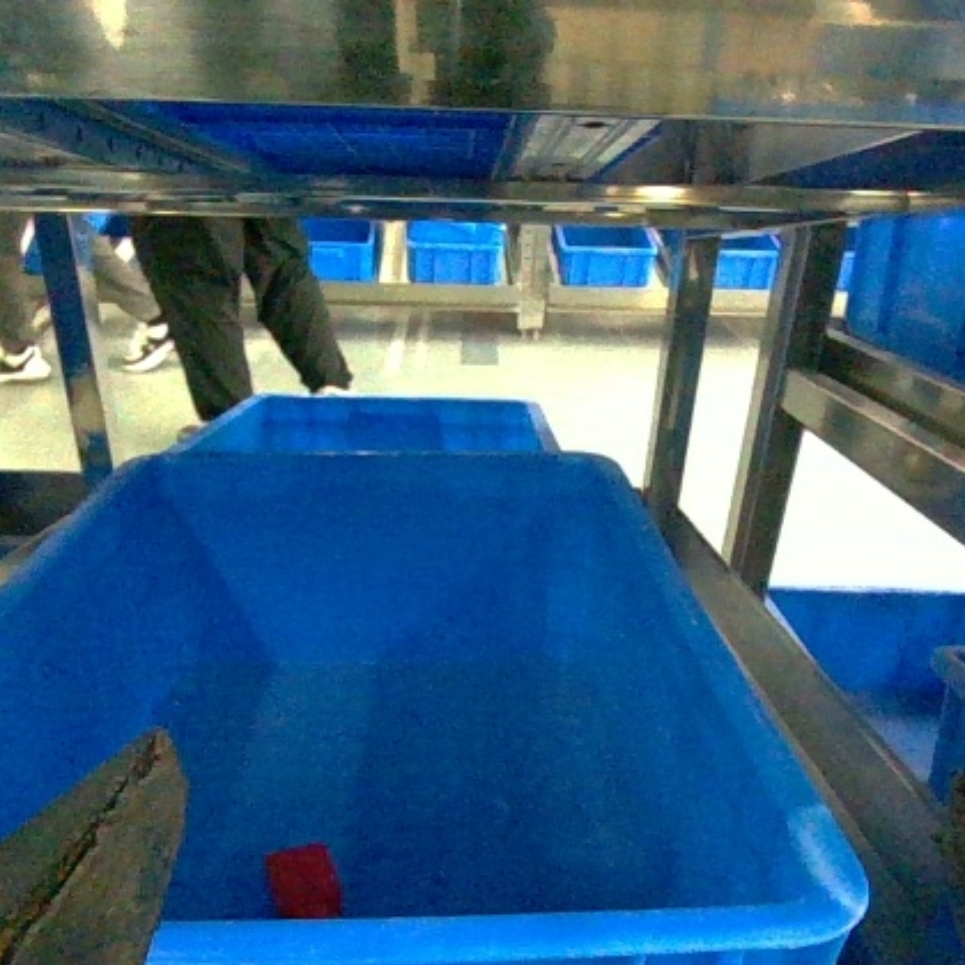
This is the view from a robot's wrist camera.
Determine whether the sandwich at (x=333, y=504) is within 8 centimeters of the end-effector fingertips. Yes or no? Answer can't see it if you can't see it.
can't see it
